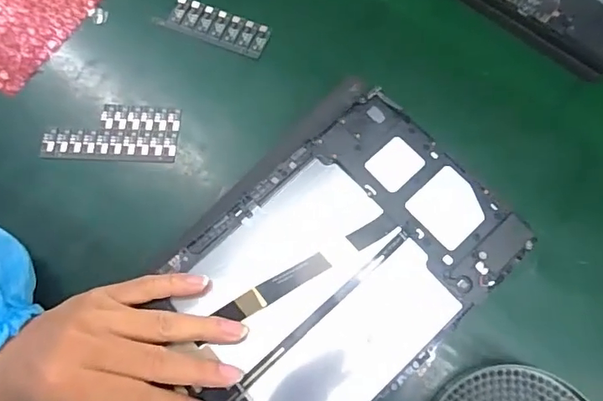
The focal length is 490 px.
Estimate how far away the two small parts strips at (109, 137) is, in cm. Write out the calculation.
Opposite edges: (44, 133), (178, 140)
Actual span: about 9.9 cm
Apparent span = sqrt((178 - 44)^2 + (140 - 133)^2) = 134 px
Depth = focal length * actual span / apparent span = 490 * 9.9 / 134 = 36.2 cm
